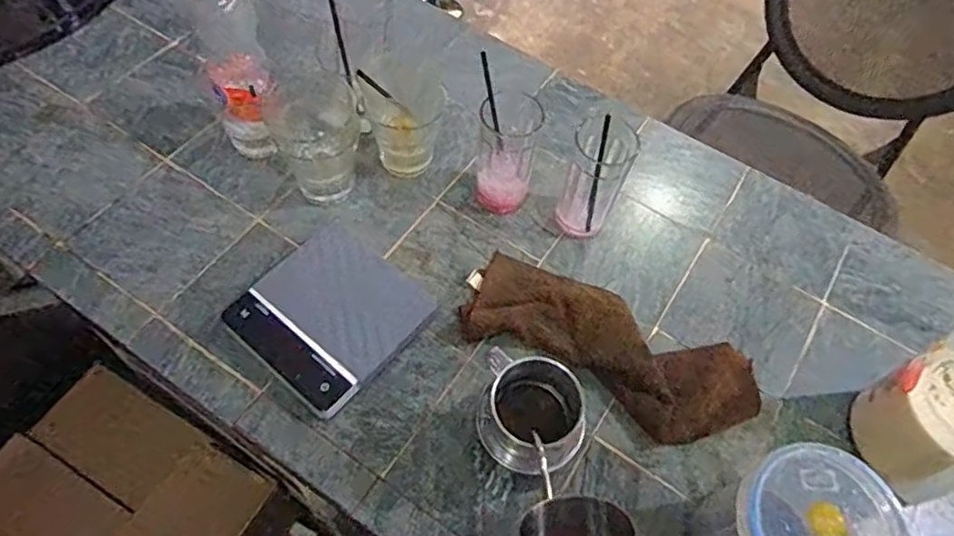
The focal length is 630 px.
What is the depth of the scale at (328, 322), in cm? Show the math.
Opposite edges: (386, 260), (275, 373)
True span ≈ 16.5 cm
Span in the image = √((386 - 275)² + (373 - 260)²) = 158 px
Distance from the camera = focal length · true span / span in the image = 630 · 16.5 / 158 = 65.8 cm
